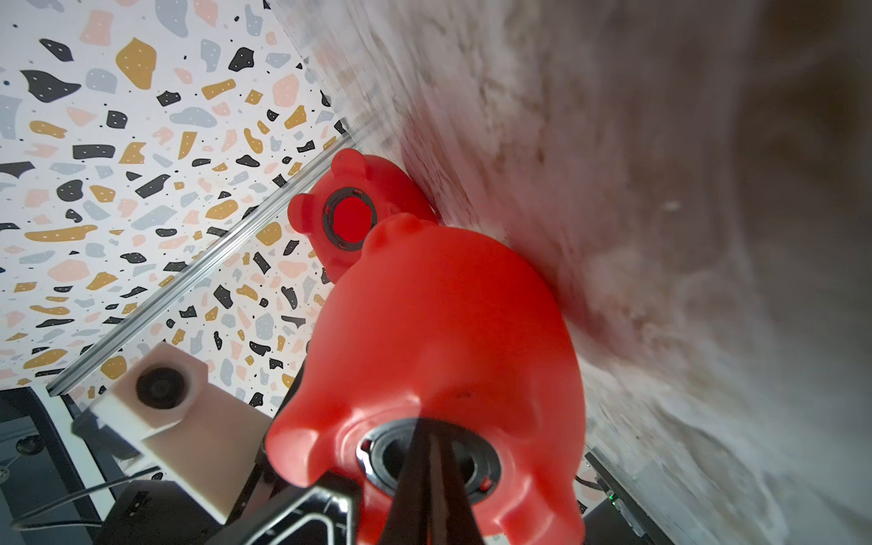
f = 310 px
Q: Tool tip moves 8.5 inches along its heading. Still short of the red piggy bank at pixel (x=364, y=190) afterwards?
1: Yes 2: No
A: 2
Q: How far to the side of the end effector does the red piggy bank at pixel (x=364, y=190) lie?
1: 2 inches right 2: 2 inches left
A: 2
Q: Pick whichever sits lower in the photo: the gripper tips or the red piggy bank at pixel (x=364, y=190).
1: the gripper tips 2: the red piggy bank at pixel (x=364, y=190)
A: 1
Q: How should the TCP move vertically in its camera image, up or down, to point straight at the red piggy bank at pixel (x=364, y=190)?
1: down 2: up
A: 2
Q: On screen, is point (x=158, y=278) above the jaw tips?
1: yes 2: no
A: 1
